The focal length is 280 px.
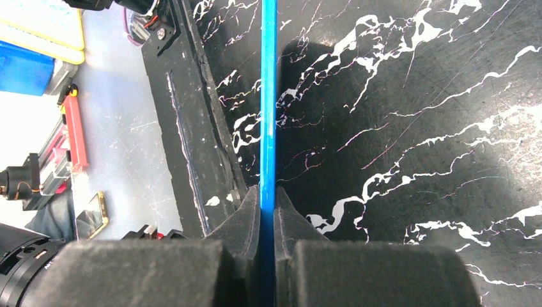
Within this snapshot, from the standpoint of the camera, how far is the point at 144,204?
50.2 centimetres

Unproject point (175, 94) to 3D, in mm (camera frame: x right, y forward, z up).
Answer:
(-156, 450, 100)

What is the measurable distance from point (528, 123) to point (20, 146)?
1330 mm

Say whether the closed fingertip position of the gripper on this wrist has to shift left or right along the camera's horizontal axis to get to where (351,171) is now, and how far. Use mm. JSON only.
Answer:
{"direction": "right", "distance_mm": 84}

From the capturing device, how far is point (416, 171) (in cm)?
22.9

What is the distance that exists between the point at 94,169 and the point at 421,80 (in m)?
0.694

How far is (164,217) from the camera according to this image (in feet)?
1.507

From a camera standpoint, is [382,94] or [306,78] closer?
[382,94]

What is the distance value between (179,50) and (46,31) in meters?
0.458

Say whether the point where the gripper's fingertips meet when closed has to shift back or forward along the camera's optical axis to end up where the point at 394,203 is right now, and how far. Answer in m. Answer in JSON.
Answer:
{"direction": "forward", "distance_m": 0.089}

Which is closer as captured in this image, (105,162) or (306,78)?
(306,78)

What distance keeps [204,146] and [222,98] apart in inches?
2.94

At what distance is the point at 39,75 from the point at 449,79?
0.911m

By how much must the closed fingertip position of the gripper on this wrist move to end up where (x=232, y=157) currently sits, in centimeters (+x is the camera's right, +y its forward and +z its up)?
(-4.4, 21.6, 1.6)

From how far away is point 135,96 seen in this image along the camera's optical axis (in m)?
0.534

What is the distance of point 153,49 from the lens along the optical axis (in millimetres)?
494

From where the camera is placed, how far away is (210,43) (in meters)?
0.399

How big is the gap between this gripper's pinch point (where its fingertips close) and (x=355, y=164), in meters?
0.142

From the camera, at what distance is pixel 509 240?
19.1cm

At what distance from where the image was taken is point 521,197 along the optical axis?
18.8cm

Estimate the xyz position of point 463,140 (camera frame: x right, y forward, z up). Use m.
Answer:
(0.146, 0.209, 0.012)

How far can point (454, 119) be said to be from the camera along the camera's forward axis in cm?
21.3

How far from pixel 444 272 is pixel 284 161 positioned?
28.0 cm

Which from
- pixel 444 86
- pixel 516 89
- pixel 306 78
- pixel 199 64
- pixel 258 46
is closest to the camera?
pixel 516 89

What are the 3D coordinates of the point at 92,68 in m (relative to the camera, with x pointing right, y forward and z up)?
(-0.443, 0.679, 0.217)

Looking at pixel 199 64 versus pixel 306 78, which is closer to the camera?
pixel 306 78

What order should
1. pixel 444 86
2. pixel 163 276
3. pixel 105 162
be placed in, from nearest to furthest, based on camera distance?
pixel 163 276
pixel 444 86
pixel 105 162
